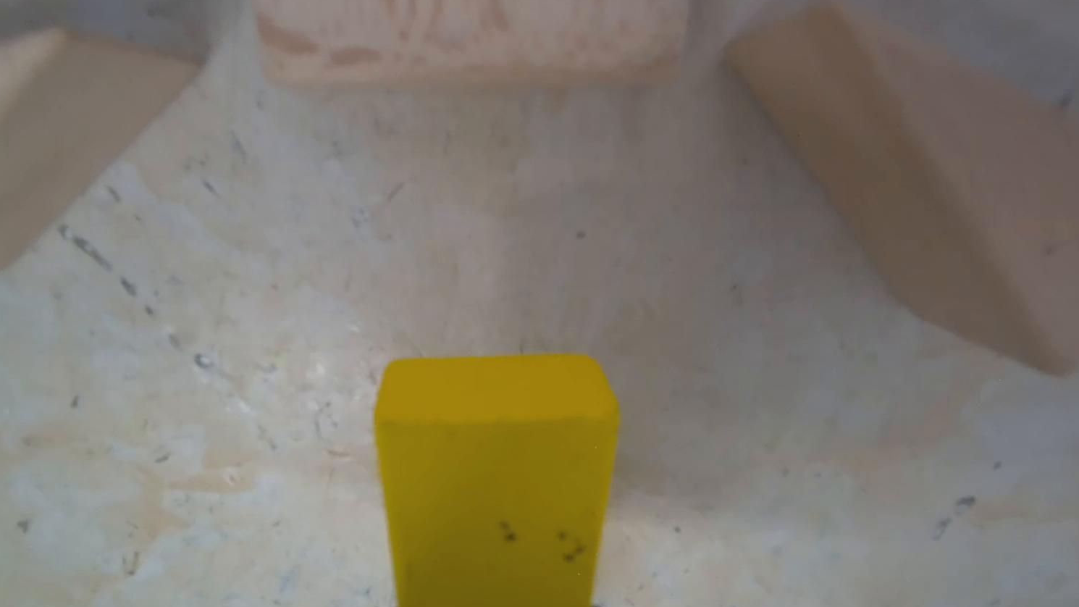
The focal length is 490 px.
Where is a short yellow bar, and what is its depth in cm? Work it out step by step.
Position in the image: (494, 484)
Opposite edges: (391, 552), (599, 552)
Apparent span = 599 - 391 = 208 px
True span ≈ 2.8 cm
Depth = focal length * true span / apparent span = 490 * 2.8 / 208 = 6.6 cm
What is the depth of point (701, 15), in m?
0.074
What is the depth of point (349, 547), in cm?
11.6
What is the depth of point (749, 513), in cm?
10.9
